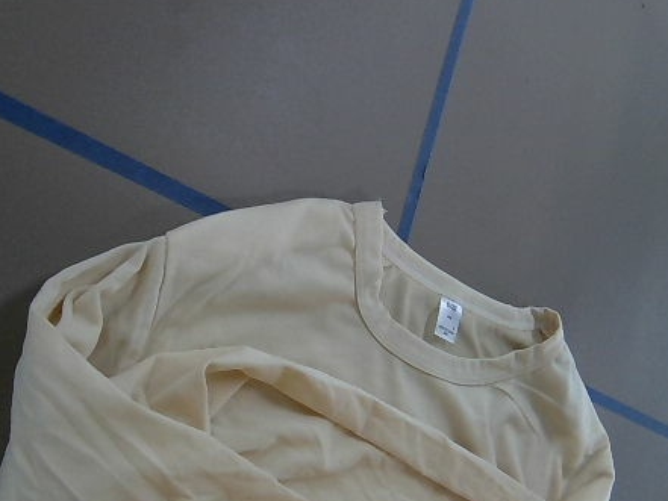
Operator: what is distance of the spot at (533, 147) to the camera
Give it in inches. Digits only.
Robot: 20.4
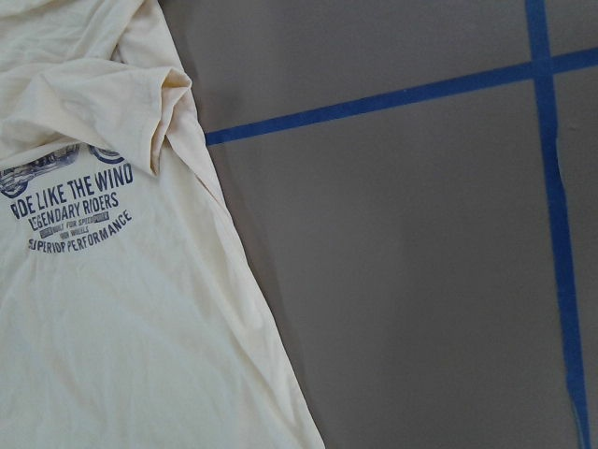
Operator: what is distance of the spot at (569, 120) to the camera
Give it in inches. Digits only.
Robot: 9.8
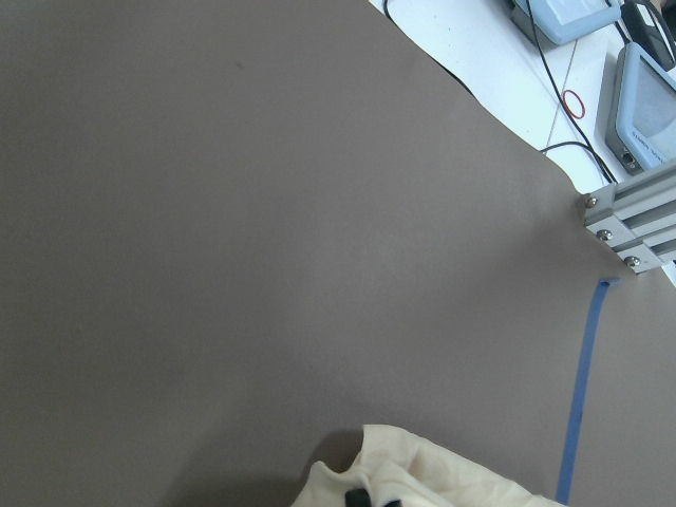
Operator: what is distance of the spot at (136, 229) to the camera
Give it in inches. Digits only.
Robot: 8.2
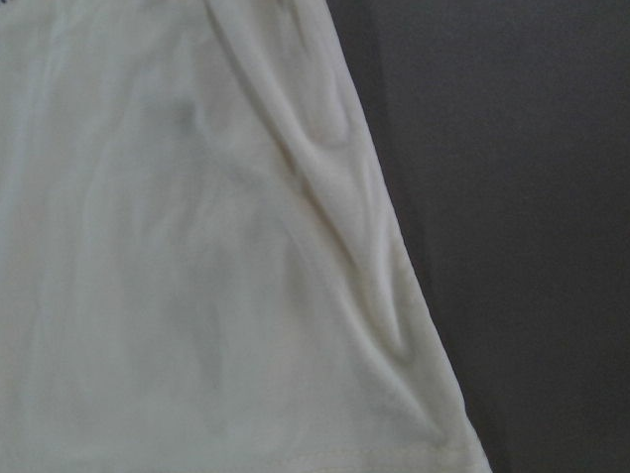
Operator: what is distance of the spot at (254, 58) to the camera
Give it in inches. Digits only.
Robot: 6.4
